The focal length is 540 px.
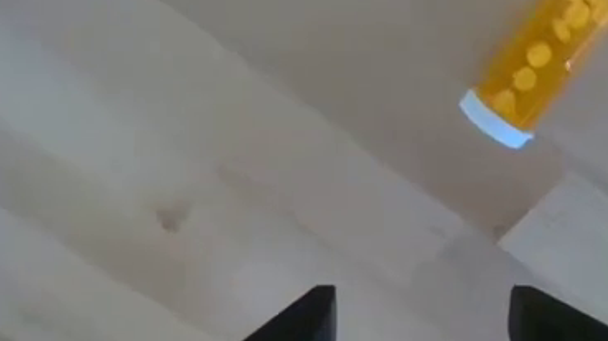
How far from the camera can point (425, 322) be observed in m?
0.24

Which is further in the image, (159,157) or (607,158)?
(159,157)

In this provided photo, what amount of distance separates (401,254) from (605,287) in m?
0.09

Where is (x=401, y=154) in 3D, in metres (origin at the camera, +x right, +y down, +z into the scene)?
(0.039, -0.006, 0.211)

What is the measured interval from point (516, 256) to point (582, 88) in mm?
73

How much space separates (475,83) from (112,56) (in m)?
0.15

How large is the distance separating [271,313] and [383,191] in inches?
3.64

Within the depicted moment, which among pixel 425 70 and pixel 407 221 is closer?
pixel 425 70

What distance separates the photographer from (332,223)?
23.4 centimetres

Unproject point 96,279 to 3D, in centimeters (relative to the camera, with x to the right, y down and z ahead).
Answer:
(-10.9, 5.8, 29.7)

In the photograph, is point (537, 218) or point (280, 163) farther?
point (280, 163)

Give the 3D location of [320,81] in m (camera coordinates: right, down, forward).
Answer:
(0.007, -0.034, 0.211)

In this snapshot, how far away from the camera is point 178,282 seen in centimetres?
27.8

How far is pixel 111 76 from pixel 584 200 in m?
0.20

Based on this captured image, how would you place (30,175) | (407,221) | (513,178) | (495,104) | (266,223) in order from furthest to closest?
(30,175) → (266,223) → (407,221) → (513,178) → (495,104)

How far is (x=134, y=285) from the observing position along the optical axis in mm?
290

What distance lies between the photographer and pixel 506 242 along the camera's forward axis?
0.689ft

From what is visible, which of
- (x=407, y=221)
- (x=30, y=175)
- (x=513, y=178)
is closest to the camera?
(x=513, y=178)

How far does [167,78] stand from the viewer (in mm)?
233

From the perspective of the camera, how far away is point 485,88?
0.18 meters

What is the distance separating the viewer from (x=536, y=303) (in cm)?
9.6

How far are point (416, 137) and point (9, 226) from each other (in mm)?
223

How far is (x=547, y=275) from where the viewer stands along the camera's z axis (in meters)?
0.21
